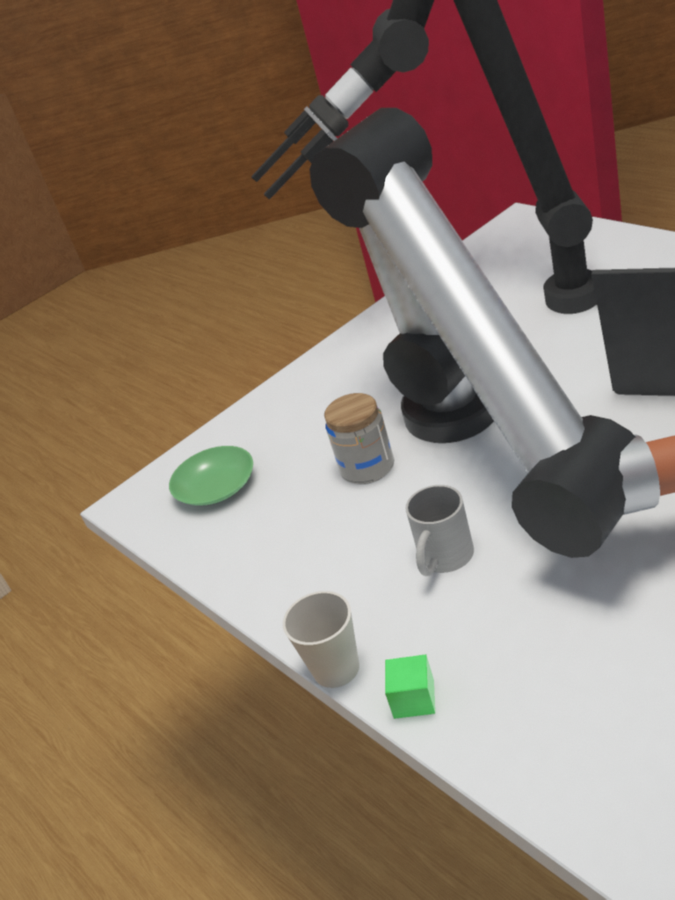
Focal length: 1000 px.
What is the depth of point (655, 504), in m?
1.047
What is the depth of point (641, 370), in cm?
131.0
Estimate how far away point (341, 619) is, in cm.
109.3
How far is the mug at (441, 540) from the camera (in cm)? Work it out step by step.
Real size: about 10.3 cm
Endpoints: (430, 485), (448, 571)
Size in pixels = sqrt((448 - 430)^2 + (571 - 485)^2) = 88 px
Distance from the camera = focal length * real size / size in pixels = 1000 * 10.3 / 88 = 117.0 cm
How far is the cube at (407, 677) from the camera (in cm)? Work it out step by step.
Real size: about 6.0 cm
Endpoints: (405, 656), (413, 715)
Size in pixels = sqrt((413 - 405)^2 + (715 - 656)^2) = 60 px
Distance from the camera = focal length * real size / size in pixels = 1000 * 6.0 / 60 = 100.0 cm
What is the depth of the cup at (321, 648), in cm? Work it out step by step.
Real size: about 10.4 cm
Endpoints: (312, 592), (328, 687)
Size in pixels = sqrt((328 - 312)^2 + (687 - 592)^2) = 96 px
Distance from the camera = focal length * real size / size in pixels = 1000 * 10.4 / 96 = 108.3 cm
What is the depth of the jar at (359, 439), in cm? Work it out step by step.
Real size: about 12.1 cm
Endpoints: (345, 394), (373, 481)
Size in pixels = sqrt((373 - 345)^2 + (481 - 394)^2) = 91 px
Distance from the camera = focal length * real size / size in pixels = 1000 * 12.1 / 91 = 133.0 cm
